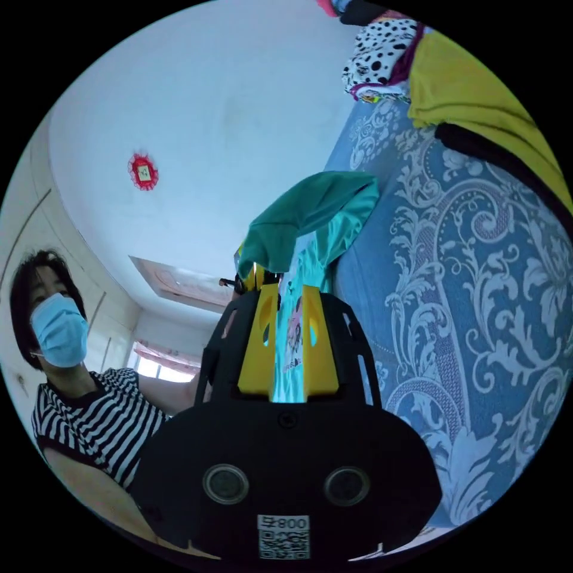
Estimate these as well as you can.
- For this image, determine the depth of point (379,371). Give it in centimetres. A rough figure will do. Tell me briefly.
- About 19 cm from the camera.
- Find the depth of point (245,184). Give it in centimetres. A rough figure will do. Tell me briefly.
- The camera is 85 cm from point (245,184).
- Which of these is closer to the viewer: point (369,214) or point (389,386)? Tell me briefly.
- Point (389,386) is closer to the camera.
- Can you see whether point (222,301) or point (157,318) is farther from the camera? Tell me briefly.
- Point (157,318) is further.
- What distance separates point (391,185) from the camera? Give it in centimetres. A rough figure will do. Tell me briefly.
- That's 23 cm.
- What distance is there between point (245,184) and point (222,301)? Give it in centimetres. A rough figure will do. Tell me briefly.
- They're about 206 cm apart.
